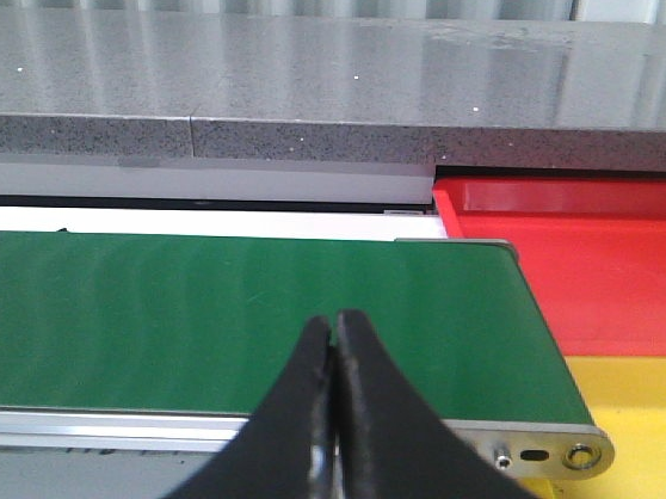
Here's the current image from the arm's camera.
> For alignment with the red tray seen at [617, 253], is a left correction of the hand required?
No.
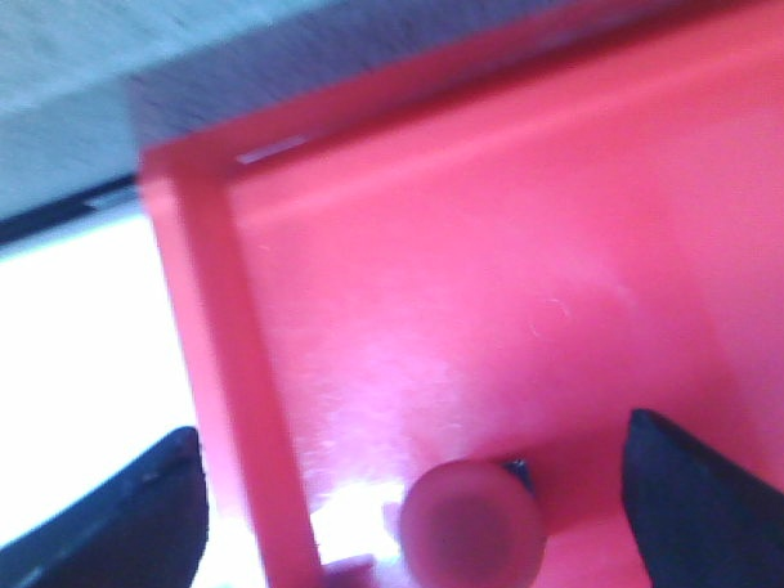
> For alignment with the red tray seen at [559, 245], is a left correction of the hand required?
No.
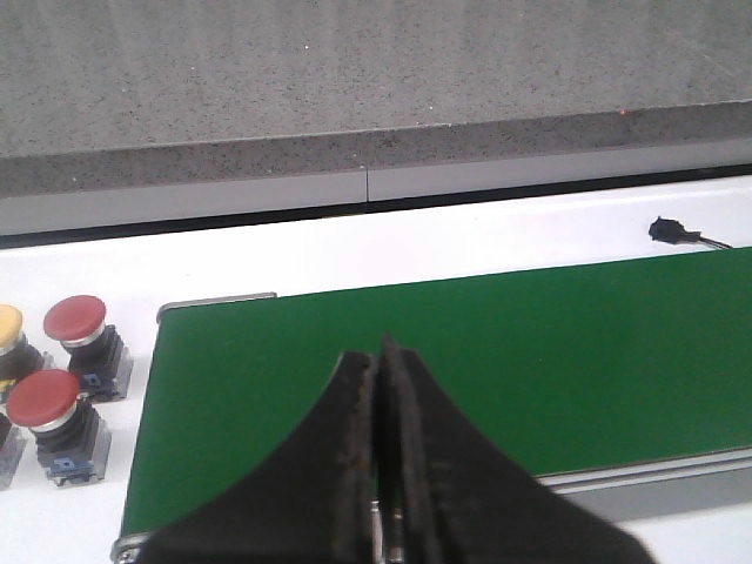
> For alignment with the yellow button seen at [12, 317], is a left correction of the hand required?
Yes.
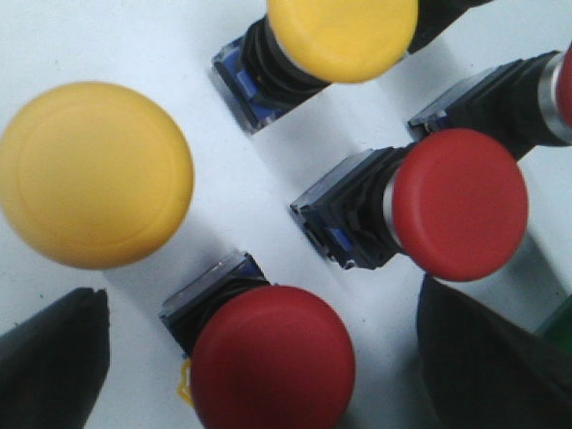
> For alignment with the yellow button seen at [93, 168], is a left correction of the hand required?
Yes.
